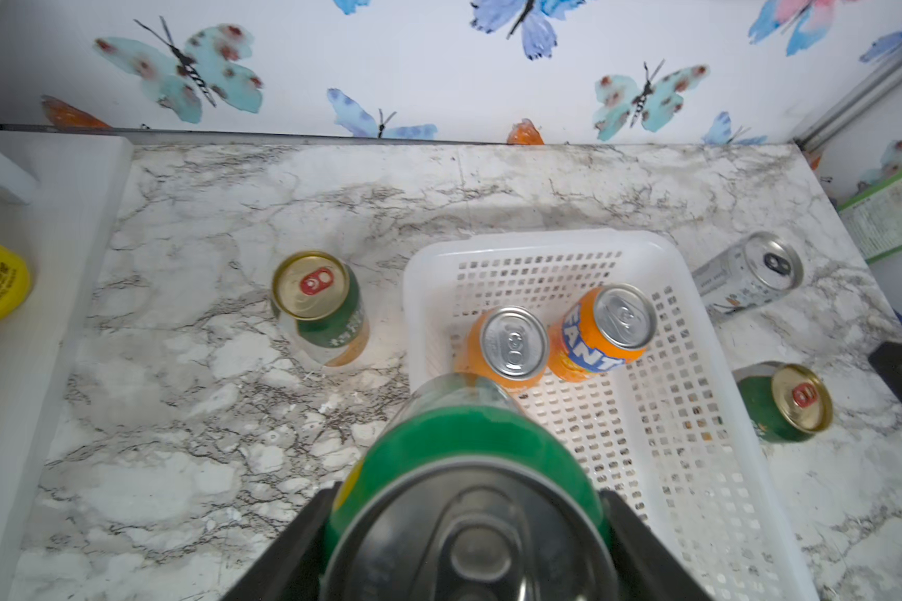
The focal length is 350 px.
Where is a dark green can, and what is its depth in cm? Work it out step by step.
Pixel: (787, 398)
Edge pixels: (748, 413), (825, 386)
Size in the image = √((825 − 748)² + (413 − 386)²) = 82 px
Actual size ≈ 7.0 cm
Distance from the camera = focal length × actual size / size in the image = 350 × 7.0 / 82 = 29.9 cm
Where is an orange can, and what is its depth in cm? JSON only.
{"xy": [602, 333], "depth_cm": 27.3}
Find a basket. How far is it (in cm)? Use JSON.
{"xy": [654, 428], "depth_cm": 34.0}
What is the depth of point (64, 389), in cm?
30.5
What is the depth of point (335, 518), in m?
0.068
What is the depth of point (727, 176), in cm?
53.9
